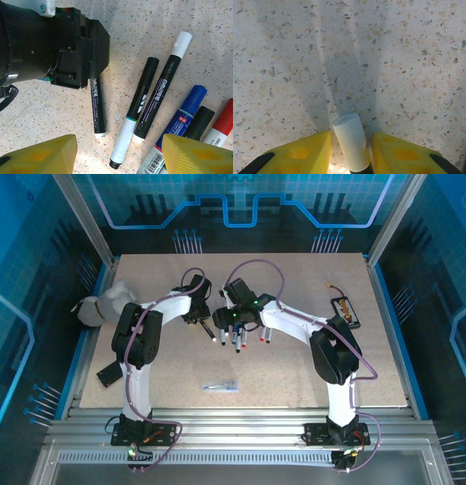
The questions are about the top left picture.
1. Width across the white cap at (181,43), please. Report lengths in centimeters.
1.5cm
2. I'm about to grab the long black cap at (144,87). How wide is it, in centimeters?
1.4cm
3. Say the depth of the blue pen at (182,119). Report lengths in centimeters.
15.3cm
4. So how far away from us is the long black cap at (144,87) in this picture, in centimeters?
17.4cm
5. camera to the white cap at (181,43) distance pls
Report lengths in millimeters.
167mm
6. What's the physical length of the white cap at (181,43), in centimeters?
3.1cm
